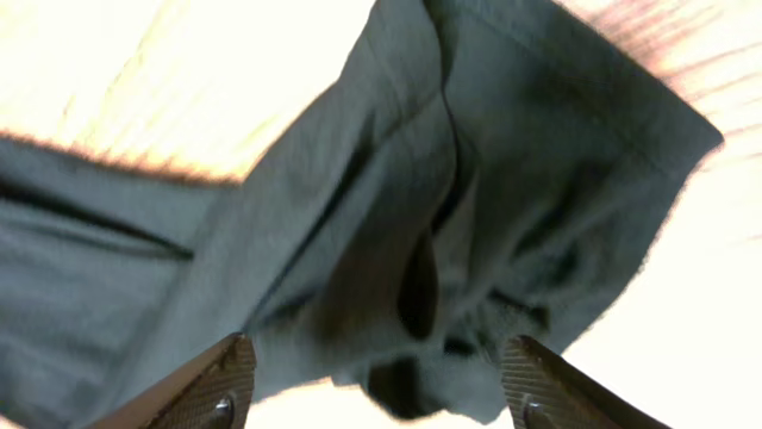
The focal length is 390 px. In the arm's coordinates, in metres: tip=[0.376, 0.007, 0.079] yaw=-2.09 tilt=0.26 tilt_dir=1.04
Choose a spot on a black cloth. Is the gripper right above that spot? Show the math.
Black cloth: pixel (435, 227)
Spot straight below the gripper: (423, 228)
Offset right in the picture ≈ 0.004 m
Offset up in the picture ≈ 0.000 m
Picture right, in the arm's axes = (cos(yaw), sin(yaw)) = (cos(-2.09), sin(-2.09)) = (-0.496, -0.868)
Picture up, in the arm's axes = (-sin(yaw), cos(yaw)) = (0.868, -0.496)
Move = offset right × picture right + offset up × picture up = 0.004 × (-0.496, -0.868) + 0.000 × (0.868, -0.496) = (-0.002, -0.003) m
Goal = tip + move = (0.376, 0.007) + (-0.002, -0.003) = (0.374, 0.004) m
Distance to move = √((-0.002)² + (-0.003)²) = 0.004 m
Lined up (within 0.02 m)? 0.004 < 0.02, so yes
